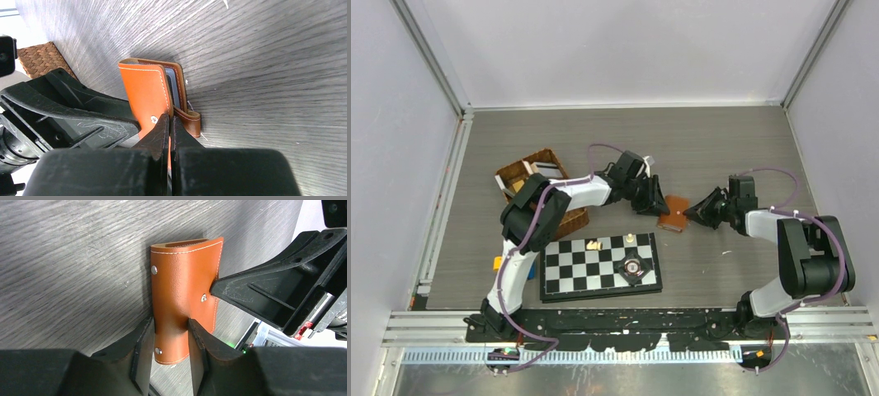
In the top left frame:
In the pointing direction, the distance still to close between the jaws and the pale grey-blue credit card near (174, 87) is 14 mm.
In camera coordinates, the snap-tab strap near (191, 118) has a depth of 140 mm.
In this image, the snap-tab strap near (191, 118) sits on the gripper's right.
